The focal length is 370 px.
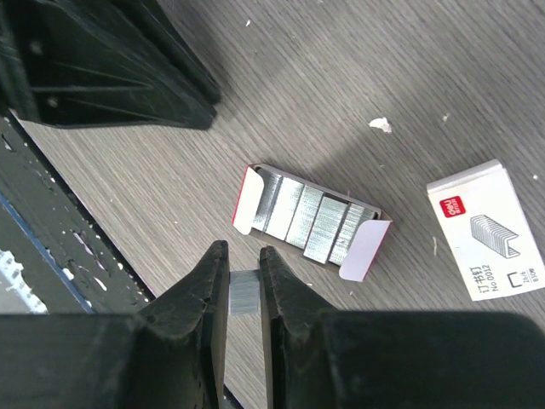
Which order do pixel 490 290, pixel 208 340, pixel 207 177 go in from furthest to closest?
1. pixel 207 177
2. pixel 490 290
3. pixel 208 340

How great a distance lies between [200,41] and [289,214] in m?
0.104

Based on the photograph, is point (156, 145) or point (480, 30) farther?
point (156, 145)

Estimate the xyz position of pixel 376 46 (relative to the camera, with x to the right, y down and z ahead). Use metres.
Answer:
(0.047, -0.071, 0.168)

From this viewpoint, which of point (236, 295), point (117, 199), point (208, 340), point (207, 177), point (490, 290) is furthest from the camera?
point (117, 199)

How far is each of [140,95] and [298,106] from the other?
0.251 ft

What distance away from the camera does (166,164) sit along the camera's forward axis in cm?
22.5

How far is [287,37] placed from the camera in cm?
18.0

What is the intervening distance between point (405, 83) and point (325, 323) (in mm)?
158

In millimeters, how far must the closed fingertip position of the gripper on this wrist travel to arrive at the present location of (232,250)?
79

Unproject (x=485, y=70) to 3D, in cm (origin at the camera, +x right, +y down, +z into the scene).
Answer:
(8.8, -5.6, 15.8)

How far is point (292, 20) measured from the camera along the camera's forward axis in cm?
17.7

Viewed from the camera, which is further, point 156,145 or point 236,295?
point 156,145

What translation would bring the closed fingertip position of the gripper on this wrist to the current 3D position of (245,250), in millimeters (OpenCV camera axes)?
(-5, 8, 74)

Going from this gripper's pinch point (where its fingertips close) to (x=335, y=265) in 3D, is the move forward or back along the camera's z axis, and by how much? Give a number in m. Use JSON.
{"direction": "forward", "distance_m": 0.043}

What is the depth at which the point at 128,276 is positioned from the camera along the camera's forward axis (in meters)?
0.265

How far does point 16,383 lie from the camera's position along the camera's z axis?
0.029 metres

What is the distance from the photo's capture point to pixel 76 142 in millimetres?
245

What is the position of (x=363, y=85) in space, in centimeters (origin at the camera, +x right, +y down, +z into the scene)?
(4.2, -5.5, 17.5)

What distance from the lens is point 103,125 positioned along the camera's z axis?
6.65 inches

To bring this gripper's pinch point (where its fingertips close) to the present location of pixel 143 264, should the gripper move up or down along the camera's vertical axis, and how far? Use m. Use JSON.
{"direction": "down", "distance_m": 0.023}

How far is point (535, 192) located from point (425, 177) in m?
0.044

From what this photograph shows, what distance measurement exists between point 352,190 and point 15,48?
0.506 ft

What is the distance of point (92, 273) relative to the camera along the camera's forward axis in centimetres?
27.7

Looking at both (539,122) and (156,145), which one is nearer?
(539,122)

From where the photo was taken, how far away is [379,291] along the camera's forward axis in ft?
0.661

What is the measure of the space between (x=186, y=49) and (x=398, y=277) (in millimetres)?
154
